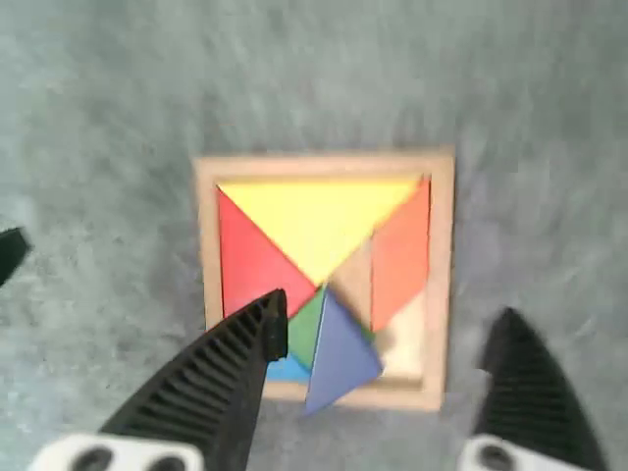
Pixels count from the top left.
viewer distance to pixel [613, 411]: 21.0 centimetres
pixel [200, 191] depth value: 22.2 centimetres
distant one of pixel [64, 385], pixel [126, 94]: pixel [64, 385]
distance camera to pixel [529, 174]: 19.9 centimetres
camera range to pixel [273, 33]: 20.7 centimetres
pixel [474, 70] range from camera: 19.5 centimetres
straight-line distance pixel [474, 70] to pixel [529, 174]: 5.2 centimetres
